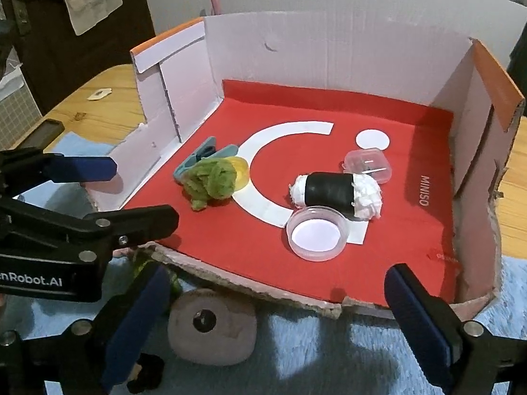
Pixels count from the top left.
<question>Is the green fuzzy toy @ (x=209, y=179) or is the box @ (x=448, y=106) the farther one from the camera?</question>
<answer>Between the green fuzzy toy @ (x=209, y=179) and the box @ (x=448, y=106), the one lying at greater depth is the box.</answer>
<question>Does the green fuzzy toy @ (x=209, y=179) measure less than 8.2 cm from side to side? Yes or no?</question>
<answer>Yes.</answer>
